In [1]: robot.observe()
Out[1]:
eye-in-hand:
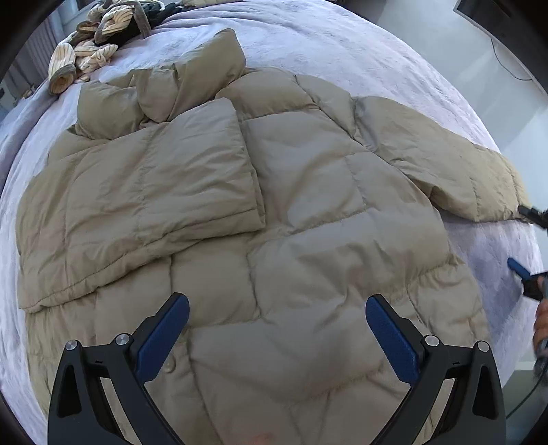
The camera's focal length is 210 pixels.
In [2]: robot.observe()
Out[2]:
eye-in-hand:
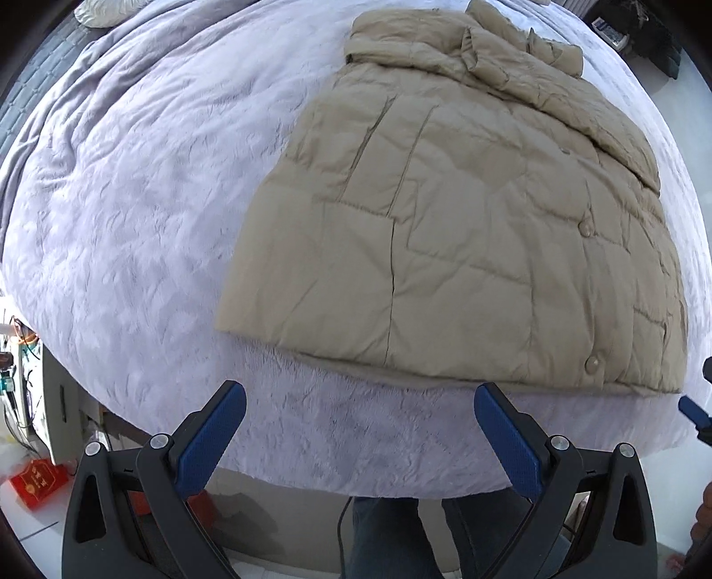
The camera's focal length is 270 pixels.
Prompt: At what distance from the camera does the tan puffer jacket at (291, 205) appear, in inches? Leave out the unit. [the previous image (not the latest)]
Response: 6.3

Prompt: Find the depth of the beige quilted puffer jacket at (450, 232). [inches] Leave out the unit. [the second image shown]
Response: 6.7

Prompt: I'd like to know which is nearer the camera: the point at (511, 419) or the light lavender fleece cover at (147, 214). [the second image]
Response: point at (511, 419)

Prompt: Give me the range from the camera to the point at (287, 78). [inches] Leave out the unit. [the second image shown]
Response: 9.3

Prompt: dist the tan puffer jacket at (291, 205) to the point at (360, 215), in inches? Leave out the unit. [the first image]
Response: 2.1

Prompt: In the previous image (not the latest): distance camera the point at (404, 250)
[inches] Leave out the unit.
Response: 5.7

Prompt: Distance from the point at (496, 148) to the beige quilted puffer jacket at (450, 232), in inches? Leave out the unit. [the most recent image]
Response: 4.2

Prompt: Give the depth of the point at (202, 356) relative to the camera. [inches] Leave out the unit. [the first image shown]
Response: 4.7

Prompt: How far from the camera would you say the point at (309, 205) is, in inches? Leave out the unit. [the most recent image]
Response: 6.7

